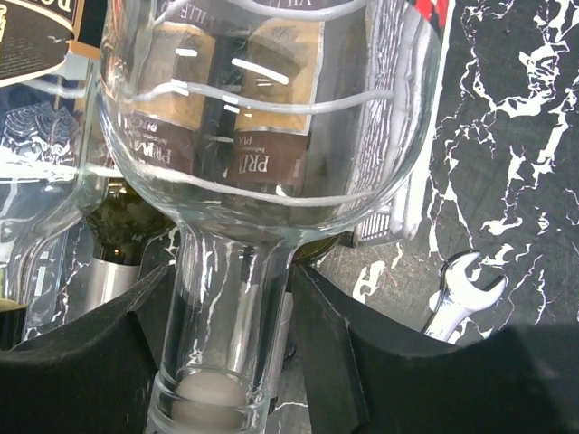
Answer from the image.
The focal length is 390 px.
Which side of centre, right or left, is the only one the wine bottle @ (124, 221) is absent from?
1. left
2. right
2.
Splitting the image with a vertical line between the wine bottle @ (124, 221) and the wrench @ (465, 300), is the wine bottle @ (124, 221) in the left or right part?
1. left
2. right
1.
